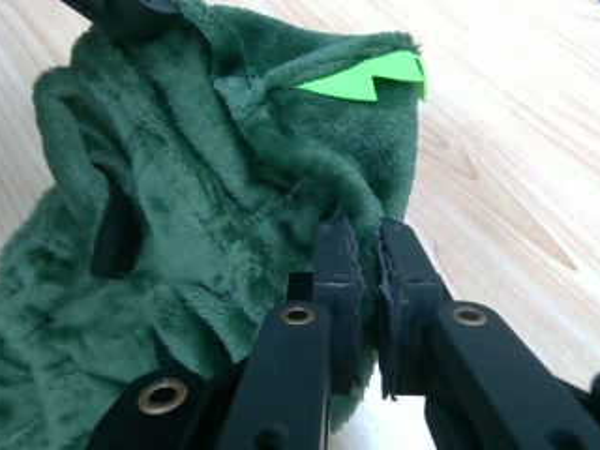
* **farther one between point [104, 156] and point [349, 327]:** point [104, 156]
* **point [390, 47] depth estimate (cm):** 10.9
* **farther from lens, point [587, 70] or point [426, 205]:** point [587, 70]
* **which farther point [145, 325] vs point [555, 205]:** point [555, 205]
